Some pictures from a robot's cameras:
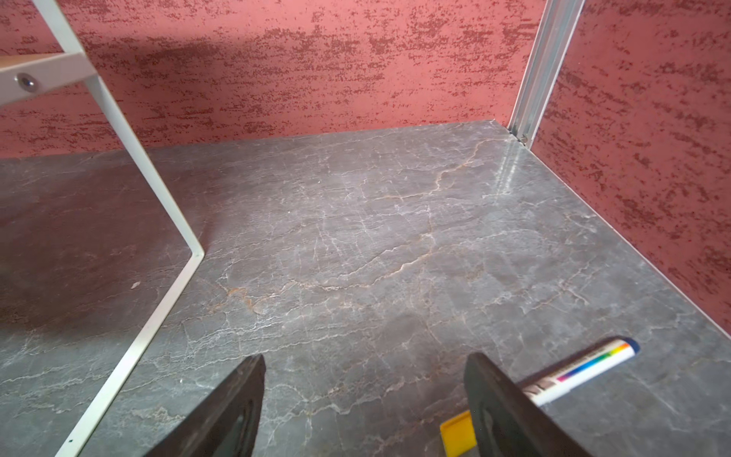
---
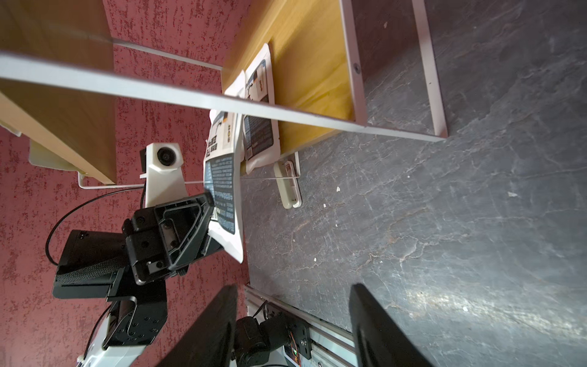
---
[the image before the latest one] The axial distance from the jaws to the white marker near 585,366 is 4.1 centimeters.
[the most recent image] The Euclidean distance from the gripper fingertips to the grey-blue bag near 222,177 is 9.7 centimeters.
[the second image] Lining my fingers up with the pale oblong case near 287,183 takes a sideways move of 0.8 centimeters left.
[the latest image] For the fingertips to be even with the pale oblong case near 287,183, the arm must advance 34.8 centimeters.
